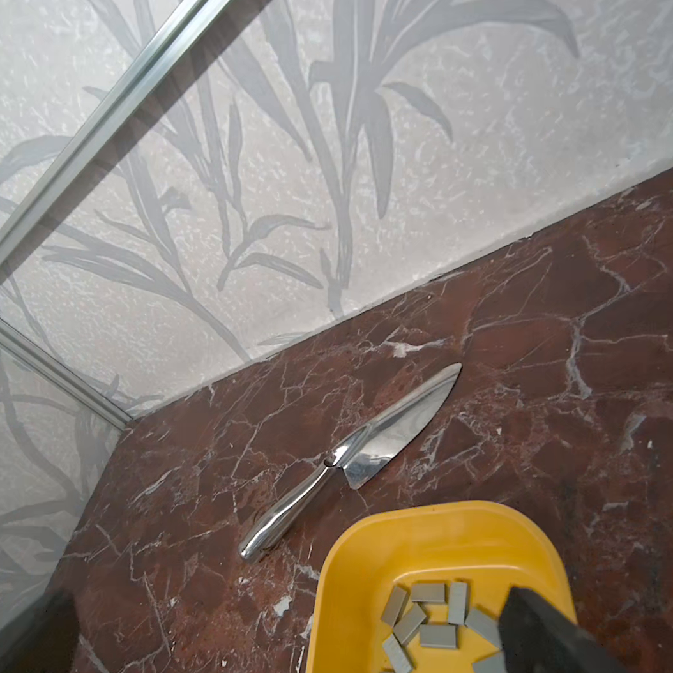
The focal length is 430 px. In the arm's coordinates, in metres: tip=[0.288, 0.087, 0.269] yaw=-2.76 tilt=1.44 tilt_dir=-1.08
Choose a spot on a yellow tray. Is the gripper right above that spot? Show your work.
Yellow tray: at (472, 541)
Going straight down, the gripper lands: below the image
Gap right in the image ≈ -0.007 m
Gap up in the image ≈ 0.129 m
Image right, in the arm's axes = (cos(yaw), sin(yaw)) = (cos(-2.76), sin(-2.76)) = (-0.928, -0.372)
Image up, in the arm's axes = (-sin(yaw), cos(yaw)) = (0.372, -0.928)
Move = gap right × image right + gap up × image up = -0.007 × (-0.928, -0.372) + 0.129 × (0.372, -0.928) = (0.054, -0.117) m
New position = tip + move = (0.288, 0.087) + (0.054, -0.117) = (0.342, -0.030) m
Distance to move = √(0.054² + (-0.117)²) = 0.129 m
Lined up (within 0.02 m)? 0.129 ≥ 0.02, so no
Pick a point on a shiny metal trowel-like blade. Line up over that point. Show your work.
Shiny metal trowel-like blade: at (378, 440)
Going straight down, the gripper lands: below the image
Gap right in the image ≈ -0.061 m
Gap up in the image ≈ 0.259 m
Image right, in the arm's axes = (cos(yaw), sin(yaw)) = (cos(-2.76), sin(-2.76)) = (-0.928, -0.372)
Image up, in the arm's axes = (-sin(yaw), cos(yaw)) = (0.372, -0.928)
Move = gap right × image right + gap up × image up = -0.061 × (-0.928, -0.372) + 0.259 × (0.372, -0.928) = (0.153, -0.218) m
New position = tip + move = (0.288, 0.087) + (0.153, -0.218) = (0.441, -0.131) m
Distance to move = √(0.153² + (-0.218)²) = 0.266 m
Lined up already (within 0.02 m)? 0.266 ≥ 0.02, so no
